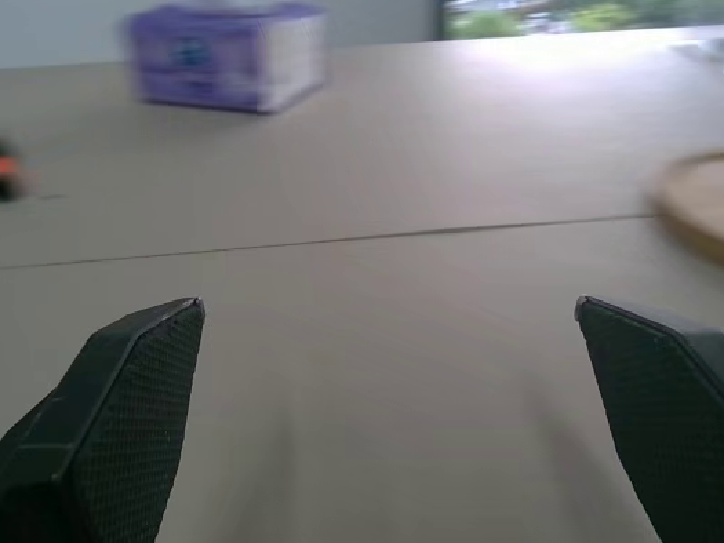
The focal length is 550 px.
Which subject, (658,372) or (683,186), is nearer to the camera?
(658,372)

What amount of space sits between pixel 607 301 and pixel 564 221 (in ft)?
0.529

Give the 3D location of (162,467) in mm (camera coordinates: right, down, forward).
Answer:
(-29, 29, 78)

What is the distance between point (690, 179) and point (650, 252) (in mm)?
73

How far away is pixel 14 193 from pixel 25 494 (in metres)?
0.280

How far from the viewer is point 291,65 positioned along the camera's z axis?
38.2 centimetres

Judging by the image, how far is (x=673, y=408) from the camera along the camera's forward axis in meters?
0.074

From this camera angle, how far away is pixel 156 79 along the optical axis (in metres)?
0.394

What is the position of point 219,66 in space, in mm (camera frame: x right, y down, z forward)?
(-98, -142, 375)

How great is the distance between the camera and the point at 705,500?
0.221ft

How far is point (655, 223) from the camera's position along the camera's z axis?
24.4cm

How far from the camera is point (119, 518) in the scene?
6.4cm

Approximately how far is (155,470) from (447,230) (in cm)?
18.6

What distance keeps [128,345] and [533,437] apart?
0.319 feet

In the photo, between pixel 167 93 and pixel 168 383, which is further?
pixel 167 93

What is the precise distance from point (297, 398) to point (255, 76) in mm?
288

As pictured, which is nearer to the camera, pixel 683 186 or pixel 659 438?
pixel 659 438

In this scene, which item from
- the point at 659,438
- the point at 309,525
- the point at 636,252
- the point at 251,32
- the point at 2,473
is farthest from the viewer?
the point at 251,32

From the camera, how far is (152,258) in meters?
0.224

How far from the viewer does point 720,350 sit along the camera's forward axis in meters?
0.072

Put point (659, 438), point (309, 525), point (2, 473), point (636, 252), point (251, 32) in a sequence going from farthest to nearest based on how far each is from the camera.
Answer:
point (251, 32)
point (636, 252)
point (309, 525)
point (659, 438)
point (2, 473)

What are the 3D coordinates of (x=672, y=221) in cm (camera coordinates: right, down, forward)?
(13.9, -2.2, 24.6)

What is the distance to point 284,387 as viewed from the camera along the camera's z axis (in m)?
0.150
